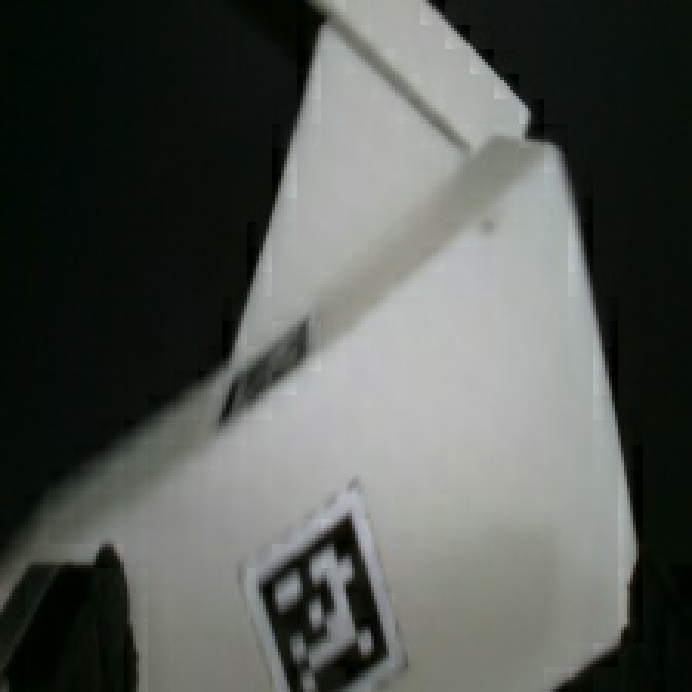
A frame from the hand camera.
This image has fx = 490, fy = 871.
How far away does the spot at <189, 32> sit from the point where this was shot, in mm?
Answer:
232 mm
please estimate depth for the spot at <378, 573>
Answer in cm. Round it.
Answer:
10 cm
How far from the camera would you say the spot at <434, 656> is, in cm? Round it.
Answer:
10 cm
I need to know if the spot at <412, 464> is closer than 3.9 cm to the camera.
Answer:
no
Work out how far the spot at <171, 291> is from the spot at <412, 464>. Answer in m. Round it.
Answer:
0.19 m
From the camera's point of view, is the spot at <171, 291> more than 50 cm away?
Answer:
no
